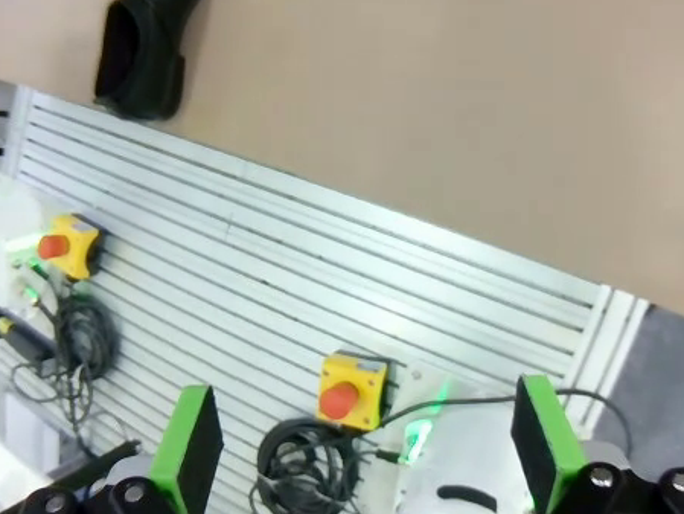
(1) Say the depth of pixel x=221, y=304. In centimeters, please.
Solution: Depth: 76.4 centimeters.
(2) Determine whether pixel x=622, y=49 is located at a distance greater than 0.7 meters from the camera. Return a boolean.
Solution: false
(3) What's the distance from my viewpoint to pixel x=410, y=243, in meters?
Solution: Estimated at 0.657 meters.
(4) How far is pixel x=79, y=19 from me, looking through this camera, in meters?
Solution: Close to 0.628 meters.
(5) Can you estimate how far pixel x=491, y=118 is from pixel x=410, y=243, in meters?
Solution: Straight line: 0.218 meters.
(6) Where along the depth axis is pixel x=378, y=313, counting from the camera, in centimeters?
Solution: It's roughly 68.3 centimeters from the lens.
